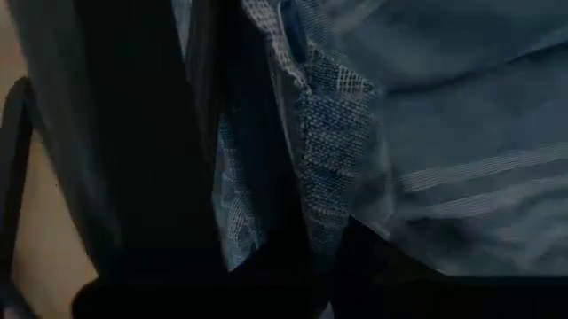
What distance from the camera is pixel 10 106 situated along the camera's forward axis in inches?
9.94

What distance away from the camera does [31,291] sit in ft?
0.723

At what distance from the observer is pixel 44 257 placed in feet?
0.742

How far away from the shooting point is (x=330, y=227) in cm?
8.1

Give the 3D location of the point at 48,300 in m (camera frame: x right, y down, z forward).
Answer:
(-0.182, 0.106, 0.218)

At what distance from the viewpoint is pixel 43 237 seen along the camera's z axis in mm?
230

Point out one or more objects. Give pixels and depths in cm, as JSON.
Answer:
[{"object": "striped shirt", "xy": [324, 177], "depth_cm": 7.8}]

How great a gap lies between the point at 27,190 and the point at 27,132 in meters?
0.052

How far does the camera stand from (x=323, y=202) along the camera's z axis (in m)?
0.078

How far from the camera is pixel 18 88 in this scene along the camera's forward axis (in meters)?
0.259

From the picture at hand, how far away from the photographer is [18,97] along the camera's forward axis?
0.837 feet

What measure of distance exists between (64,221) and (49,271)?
0.039 m

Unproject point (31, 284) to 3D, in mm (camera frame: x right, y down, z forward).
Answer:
(-198, 95, 222)

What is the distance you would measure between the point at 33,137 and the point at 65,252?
0.110 metres
